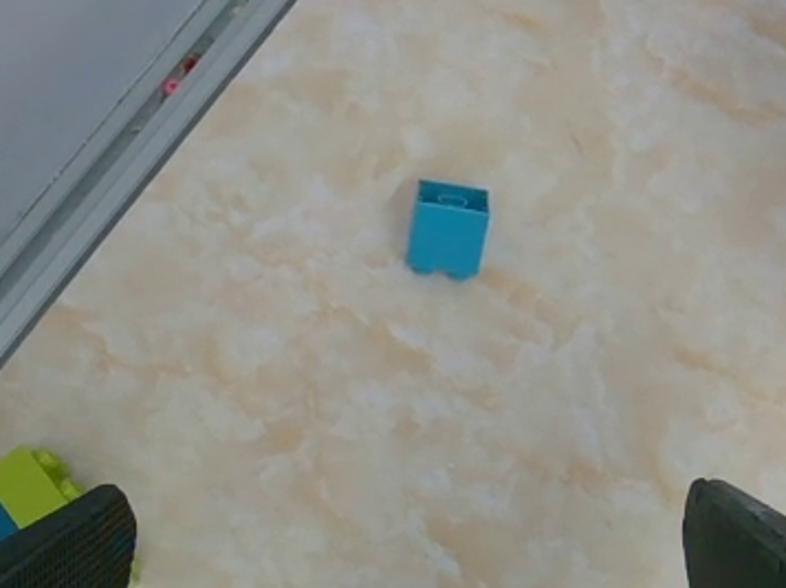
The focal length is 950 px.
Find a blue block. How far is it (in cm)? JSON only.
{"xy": [448, 225], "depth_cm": 39.6}
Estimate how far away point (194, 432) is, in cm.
39.1
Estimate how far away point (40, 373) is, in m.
0.394
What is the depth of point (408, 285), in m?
0.416
